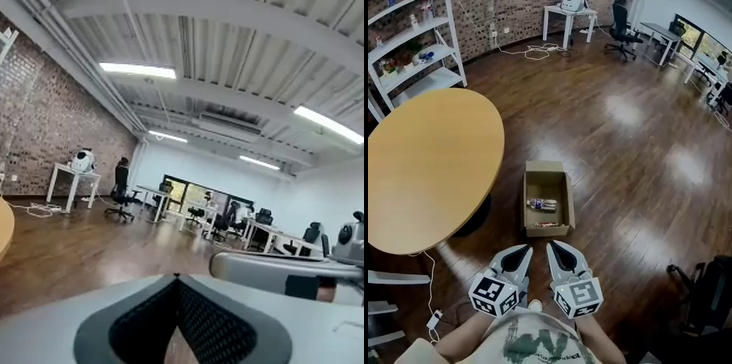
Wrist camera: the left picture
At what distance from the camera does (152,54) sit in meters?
2.607

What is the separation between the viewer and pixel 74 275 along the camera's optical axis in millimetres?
1277

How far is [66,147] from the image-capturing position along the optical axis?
3.188 meters

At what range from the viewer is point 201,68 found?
2.716m

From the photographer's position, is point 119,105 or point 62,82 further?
point 119,105

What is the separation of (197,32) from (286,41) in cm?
111.6

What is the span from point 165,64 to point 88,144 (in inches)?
97.73

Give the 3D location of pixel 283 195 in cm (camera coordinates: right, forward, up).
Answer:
(302.9, 499.8, -39.3)

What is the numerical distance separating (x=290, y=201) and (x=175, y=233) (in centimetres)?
357.7

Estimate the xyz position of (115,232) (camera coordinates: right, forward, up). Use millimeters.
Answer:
(-1065, 2741, -820)

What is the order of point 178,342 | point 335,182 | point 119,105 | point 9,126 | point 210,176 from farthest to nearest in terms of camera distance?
point 210,176
point 119,105
point 335,182
point 9,126
point 178,342

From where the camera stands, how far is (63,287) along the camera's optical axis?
3.533ft

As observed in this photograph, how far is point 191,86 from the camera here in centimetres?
305.8

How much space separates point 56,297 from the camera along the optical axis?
93.9 centimetres

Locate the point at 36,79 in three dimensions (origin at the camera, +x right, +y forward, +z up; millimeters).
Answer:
(-2175, 2042, 1585)

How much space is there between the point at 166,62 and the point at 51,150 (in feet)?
8.507

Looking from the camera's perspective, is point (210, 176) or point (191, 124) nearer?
point (191, 124)

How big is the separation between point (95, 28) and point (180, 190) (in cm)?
440.0

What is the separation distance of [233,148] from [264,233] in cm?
253.2

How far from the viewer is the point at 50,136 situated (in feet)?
8.919

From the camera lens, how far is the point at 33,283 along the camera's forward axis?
3.130ft

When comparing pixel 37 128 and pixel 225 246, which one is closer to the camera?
pixel 37 128

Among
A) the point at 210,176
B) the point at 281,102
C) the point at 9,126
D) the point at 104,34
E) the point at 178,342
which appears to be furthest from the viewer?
the point at 210,176
